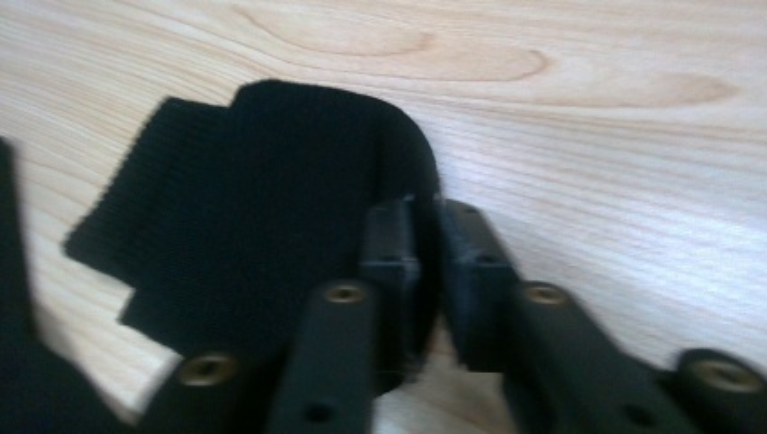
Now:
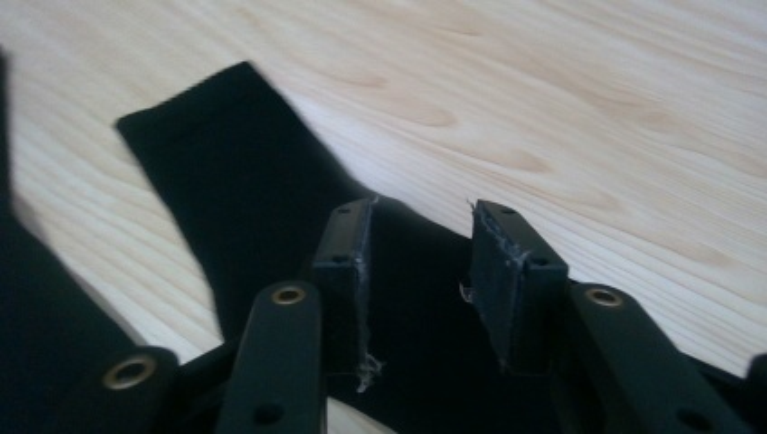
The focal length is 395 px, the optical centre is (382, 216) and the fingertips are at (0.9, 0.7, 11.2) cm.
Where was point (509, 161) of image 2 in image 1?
[656, 98]
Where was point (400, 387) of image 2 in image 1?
out of view
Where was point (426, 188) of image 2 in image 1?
[534, 175]
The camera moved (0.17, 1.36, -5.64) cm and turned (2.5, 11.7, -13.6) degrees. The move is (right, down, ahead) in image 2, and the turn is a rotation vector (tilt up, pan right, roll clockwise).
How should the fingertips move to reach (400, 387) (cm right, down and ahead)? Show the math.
Match in image 1: out of view, so can't triangulate
Depth: about 12.8 cm
Right of the camera = (x - centre x) * depth / focal length = (400 - 382) * 12.8 / 395 = 0.6 cm
Down from the camera = (y - centre y) * depth / focal length = (387 - 216) * 12.8 / 395 = 5.5 cm
Offset = (right, down, depth) - fingertips = (0.6, 5.5, 12.8) - (0.9, 0.7, 11.2) = (-0.3, 4.8, 1.6) cm
Is that point where the fingertips would close? no
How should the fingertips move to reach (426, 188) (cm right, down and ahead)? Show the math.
Match in image 1: (534, 175)
Lens distortion: small
Corrected for the turn = (534, 175) rotated by (-2.5, -11.7, 13.6) degrees = (450, 220)
Parallax in y = 220 - 188 = 32 px
Pixels from centre = 220 - 216 = 4 px
Depth = (focal length * move down - pixels from centre * move ahead) / parallax = (395 * 1.36 - 4 * (-5.64)) / 32 = (537.2 - (-22.56)) / 32 = 559.76 / 32 = 17.5 cm
Right of the camera = (x - centre x) * depth / focal length = (426 - 382) * 17.5 / 395 = 1.9 cm
Down from the camera = (y - centre y) * depth / focal length = (188 - 216) * 17.5 / 395 = -1.2 cm
Offset = (right, down, depth) - fingertips = (1.9, -1.2, 17.5) - (0.9, 0.7, 11.2) = (1.0, -1.9, 6.3) cm
Is that point where the fingertips would close? no
